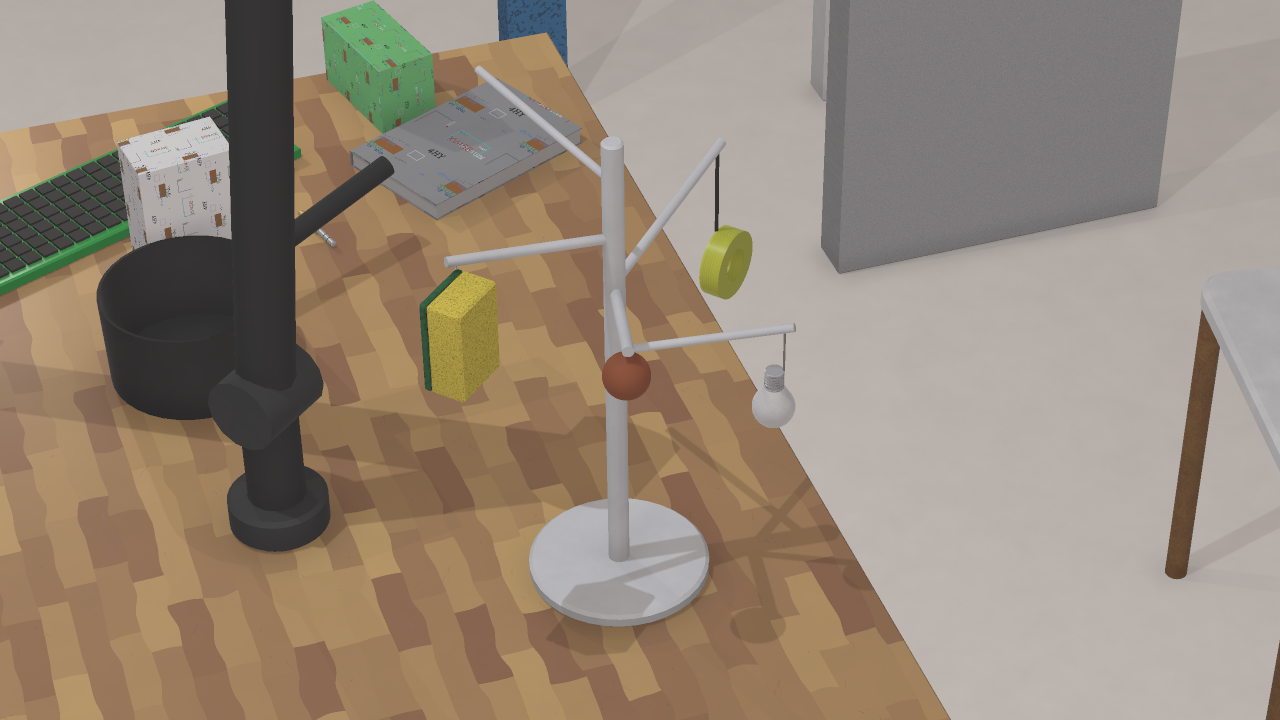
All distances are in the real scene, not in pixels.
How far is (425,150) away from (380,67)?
103 mm

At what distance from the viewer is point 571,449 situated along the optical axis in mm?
2699

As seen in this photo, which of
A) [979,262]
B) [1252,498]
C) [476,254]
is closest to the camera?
[476,254]

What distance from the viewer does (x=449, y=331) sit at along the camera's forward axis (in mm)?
2259

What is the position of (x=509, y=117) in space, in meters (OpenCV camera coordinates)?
(-0.140, -0.260, 3.106)

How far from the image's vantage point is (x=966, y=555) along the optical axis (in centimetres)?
374.1

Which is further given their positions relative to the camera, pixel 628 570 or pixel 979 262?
pixel 979 262

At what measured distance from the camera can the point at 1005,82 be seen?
13.468 feet

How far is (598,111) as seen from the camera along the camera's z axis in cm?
456.6

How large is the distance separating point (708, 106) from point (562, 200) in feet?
5.207

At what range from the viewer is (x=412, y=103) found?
3.114 m

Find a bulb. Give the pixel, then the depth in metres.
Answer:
[773,399], 2.403 metres

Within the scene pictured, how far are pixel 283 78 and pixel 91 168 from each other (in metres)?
0.806

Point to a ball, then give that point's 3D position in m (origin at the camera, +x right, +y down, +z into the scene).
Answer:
(626, 376), at (-0.011, 0.013, 2.303)

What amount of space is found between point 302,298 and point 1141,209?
5.970 feet

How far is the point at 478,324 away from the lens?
2.278 meters

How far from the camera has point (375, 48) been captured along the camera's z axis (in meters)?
3.101

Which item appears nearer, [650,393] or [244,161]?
[244,161]

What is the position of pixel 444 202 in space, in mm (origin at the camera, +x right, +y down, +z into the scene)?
(-202, -163, 2989)
